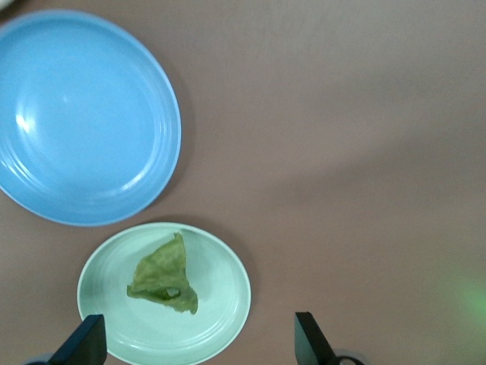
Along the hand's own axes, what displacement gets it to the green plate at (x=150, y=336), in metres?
left 0.077, then down 0.137, then forward 0.225
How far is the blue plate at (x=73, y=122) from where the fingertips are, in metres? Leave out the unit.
0.249
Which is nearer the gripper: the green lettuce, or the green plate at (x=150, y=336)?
green lettuce
